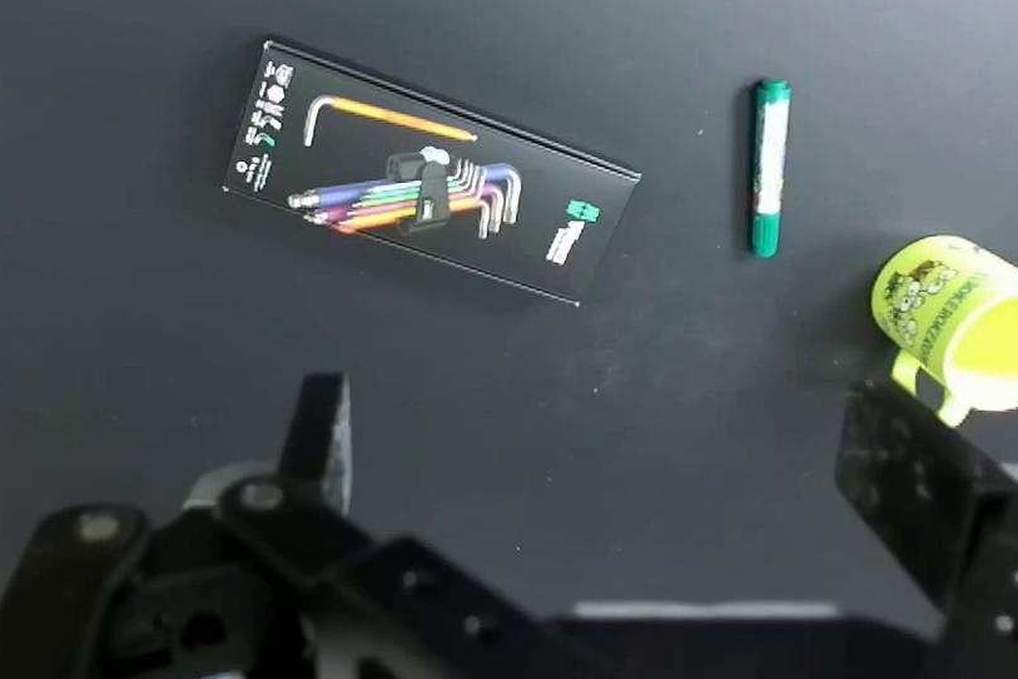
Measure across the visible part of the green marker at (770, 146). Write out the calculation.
Actual size ≈ 12.0 cm
Edges: (766, 257), (773, 81)
Apparent size = √((773 − 766)² + (257 − 81)²) = 176 px
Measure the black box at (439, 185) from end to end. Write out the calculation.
Actual size ≈ 24.1 cm
Edges: (243, 115), (605, 245)
Apparent size = √((605 − 243)² + (245 − 115)²) = 385 px
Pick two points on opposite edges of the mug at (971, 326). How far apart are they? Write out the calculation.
Actual size ≈ 8.9 cm
Edges: (939, 383), (1008, 262)
Apparent size = √((1008 − 939)² + (383 − 262)²) = 139 px
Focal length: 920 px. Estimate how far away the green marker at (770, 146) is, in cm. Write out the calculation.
Depth = focal length × actual size ÷ apparent size = 920 × 12.0 ÷ 176 = 62.7 cm
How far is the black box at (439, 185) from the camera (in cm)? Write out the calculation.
Depth = focal length × actual size ÷ apparent size = 920 × 24.1 ÷ 385 = 57.6 cm
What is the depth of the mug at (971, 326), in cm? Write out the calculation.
Depth = focal length × actual size ÷ apparent size = 920 × 8.9 ÷ 139 = 58.9 cm
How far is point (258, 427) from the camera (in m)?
0.68
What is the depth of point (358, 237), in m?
0.62
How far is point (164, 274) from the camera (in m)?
0.62
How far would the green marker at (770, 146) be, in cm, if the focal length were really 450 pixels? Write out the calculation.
Depth = focal length × actual size ÷ apparent size = 450 × 12.0 ÷ 176 = 30.7 cm
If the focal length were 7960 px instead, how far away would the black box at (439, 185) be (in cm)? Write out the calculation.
Depth = focal length × actual size ÷ apparent size = 7960 × 24.1 ÷ 385 = 498.3 cm
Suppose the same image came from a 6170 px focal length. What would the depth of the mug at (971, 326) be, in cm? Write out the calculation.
Depth = focal length × actual size ÷ apparent size = 6170 × 8.9 ÷ 139 = 395.1 cm
